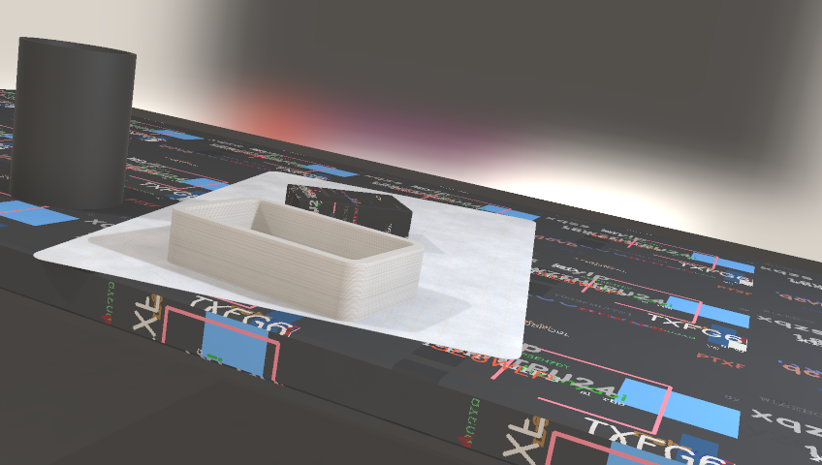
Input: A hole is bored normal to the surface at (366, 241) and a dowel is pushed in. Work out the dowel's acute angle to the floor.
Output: Roughly 0 deg
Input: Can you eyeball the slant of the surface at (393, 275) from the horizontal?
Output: Roughly 90 deg
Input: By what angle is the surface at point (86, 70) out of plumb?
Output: Roughly 0 deg
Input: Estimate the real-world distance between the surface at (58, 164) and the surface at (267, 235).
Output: Roughly 20.8 centimeters
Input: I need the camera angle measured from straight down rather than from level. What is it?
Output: Roughly 78 deg
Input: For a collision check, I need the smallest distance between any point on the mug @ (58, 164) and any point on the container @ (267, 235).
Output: Roughly 11.5 centimeters
